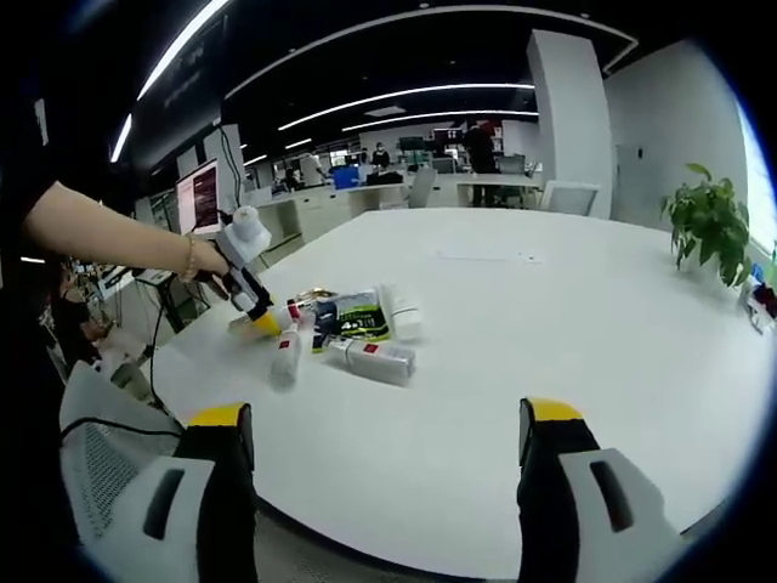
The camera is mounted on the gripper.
How wide is the bottle @ (386, 363), for grasping purposes, in centimeters?
4.5
How far is the bottle @ (386, 363) from where the picture was taken, in centimeters?
29.0
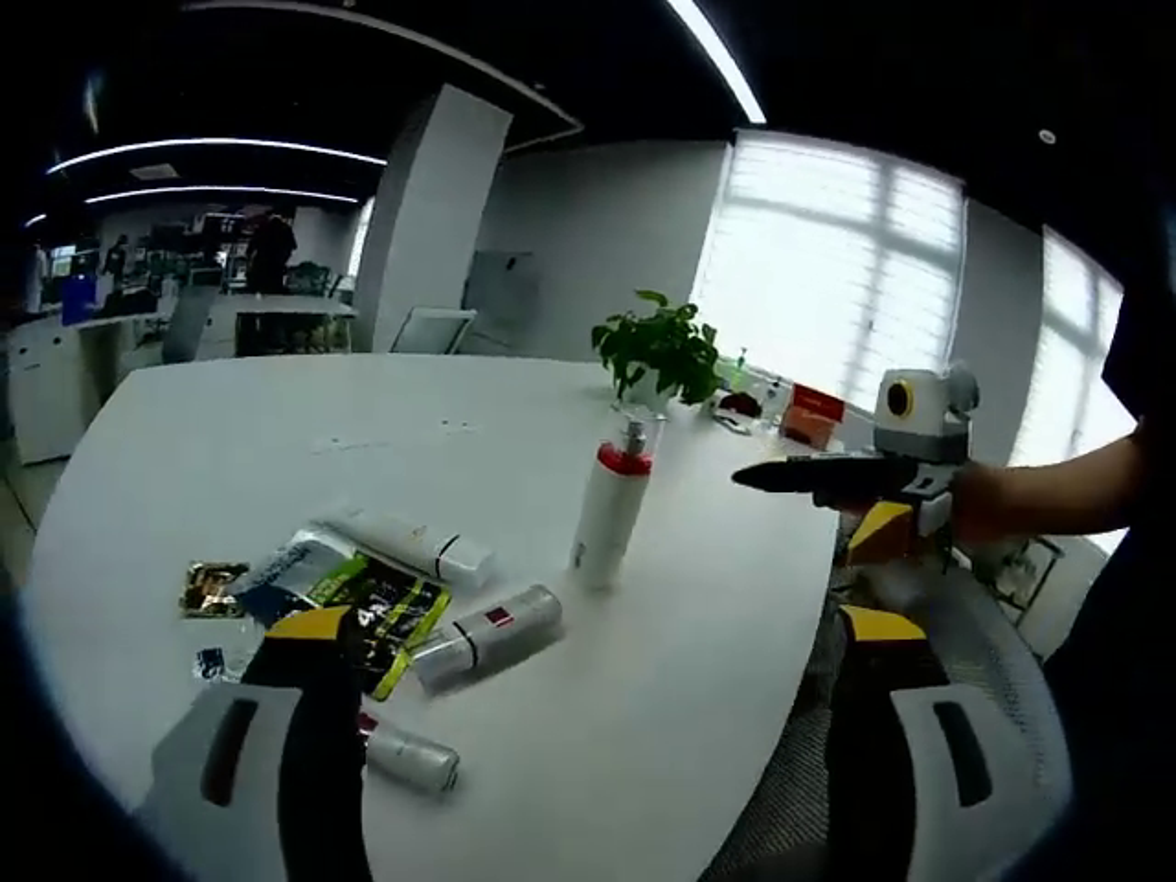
How wide is the white bottle @ (618, 478), for grasping purposes, in centimeters?
4.8
How far is the white bottle @ (618, 478) from where the picture was taken, in centimeters?
30.3
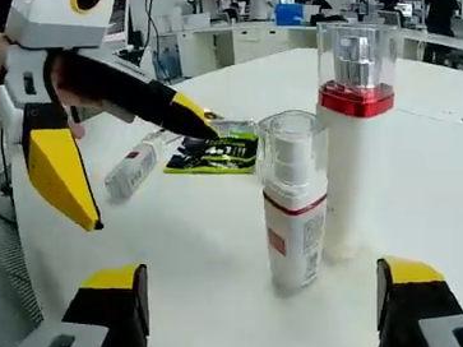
How far is the bottle @ (292, 166) from where the picture was taken, in centimeters?
12.7
